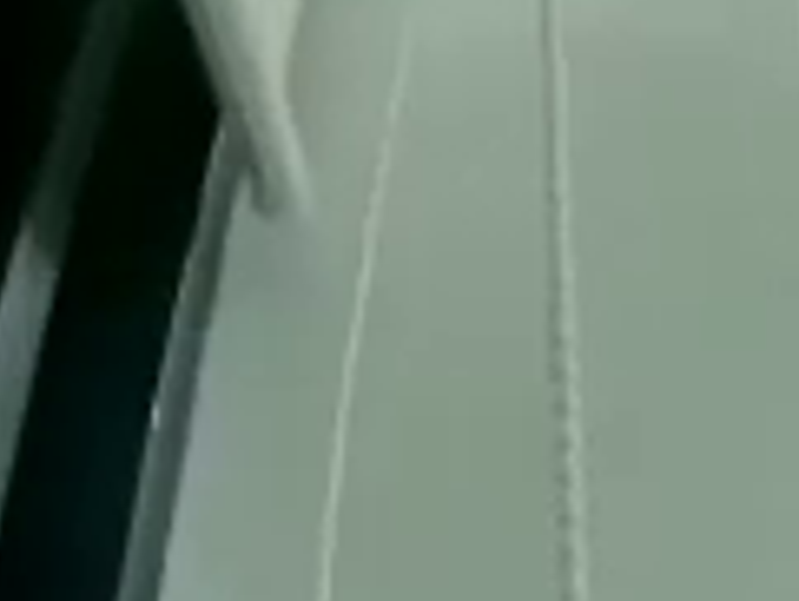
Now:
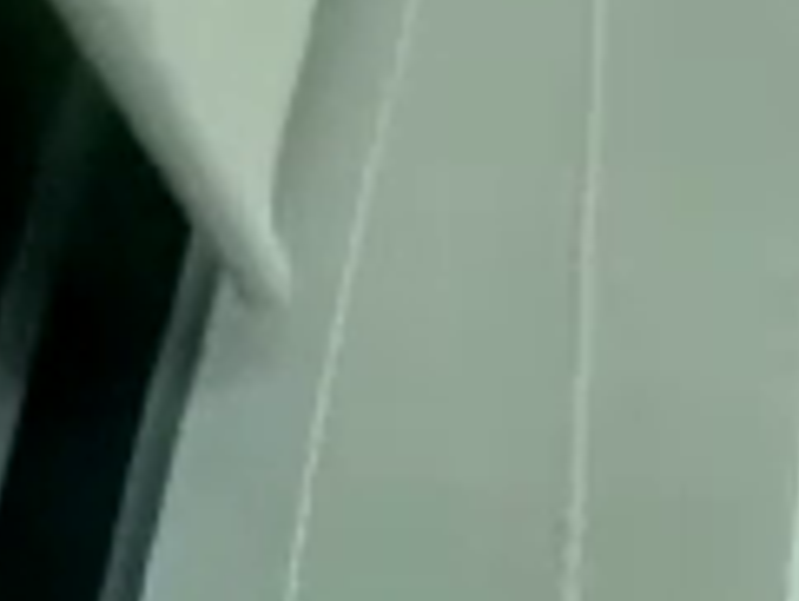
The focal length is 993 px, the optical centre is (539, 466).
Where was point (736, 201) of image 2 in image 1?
[741, 429]
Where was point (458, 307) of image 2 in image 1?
[444, 580]
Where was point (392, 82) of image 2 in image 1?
[347, 316]
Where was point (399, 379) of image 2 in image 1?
out of view
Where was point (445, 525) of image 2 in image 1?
out of view
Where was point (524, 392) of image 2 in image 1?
out of view
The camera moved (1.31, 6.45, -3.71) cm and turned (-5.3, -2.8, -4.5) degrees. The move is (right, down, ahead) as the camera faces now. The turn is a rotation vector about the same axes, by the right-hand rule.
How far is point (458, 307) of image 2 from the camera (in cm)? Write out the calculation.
Match in image 1: (444, 580)
Lens distortion: small
Corrected for the turn = (444, 580) rotated by (5.3, 2.8, 4.5) degrees = (488, 482)
Disparity in y = 482 - 307 = 175 px
Pixels from centre = 482 - 466 = 16 px
Depth = (focal length × move down - pixels from centre × move ahead) / disparity = (993 × 6.45 - 16 × (-3.71)) / 175 = (6404.85 - (-59.36)) / 175 = 6464.21 / 175 = 36.9 cm
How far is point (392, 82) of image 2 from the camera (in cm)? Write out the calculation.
Match in image 1: (347, 316)
Lens distortion: too large to triangulate
Depth ≈ 38.7 cm
